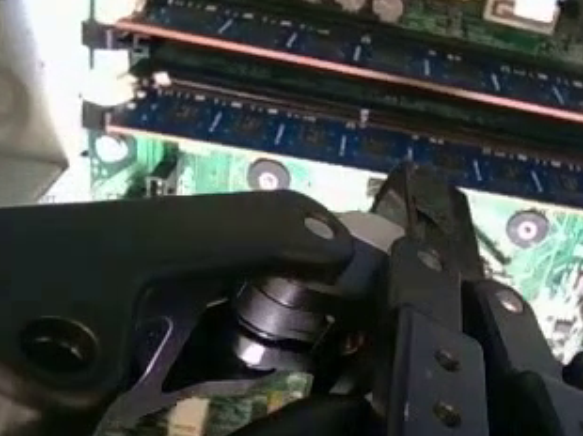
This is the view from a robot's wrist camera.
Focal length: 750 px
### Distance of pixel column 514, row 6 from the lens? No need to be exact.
17 centimeters.

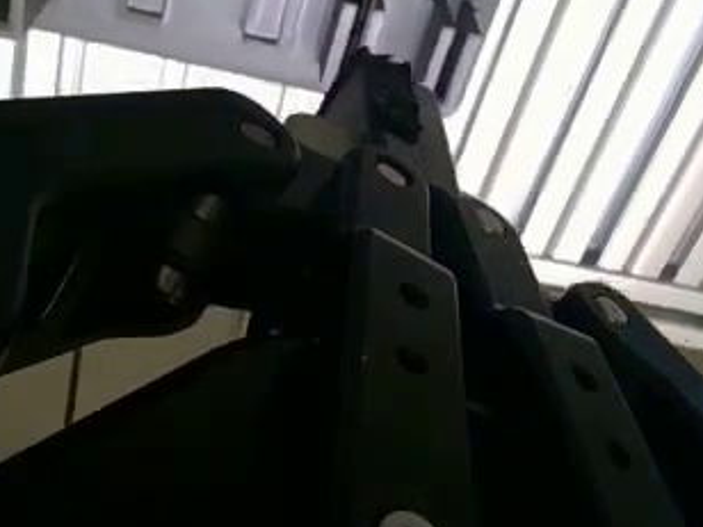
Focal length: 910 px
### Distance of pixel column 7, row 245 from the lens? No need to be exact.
8 centimeters.

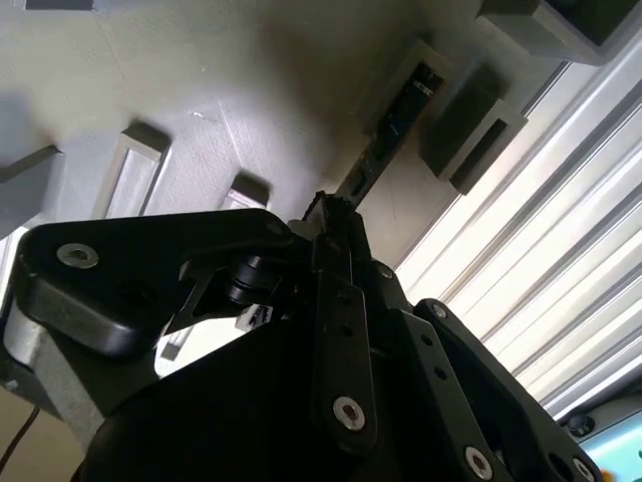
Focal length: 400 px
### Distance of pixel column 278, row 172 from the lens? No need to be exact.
17 centimeters.

